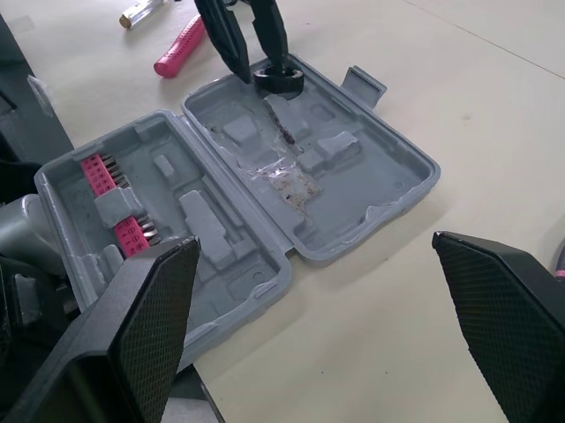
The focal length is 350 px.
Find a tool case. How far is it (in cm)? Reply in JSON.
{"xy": [269, 176], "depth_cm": 26.9}
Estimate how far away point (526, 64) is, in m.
0.338
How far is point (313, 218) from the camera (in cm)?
24.2
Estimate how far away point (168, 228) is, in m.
0.248
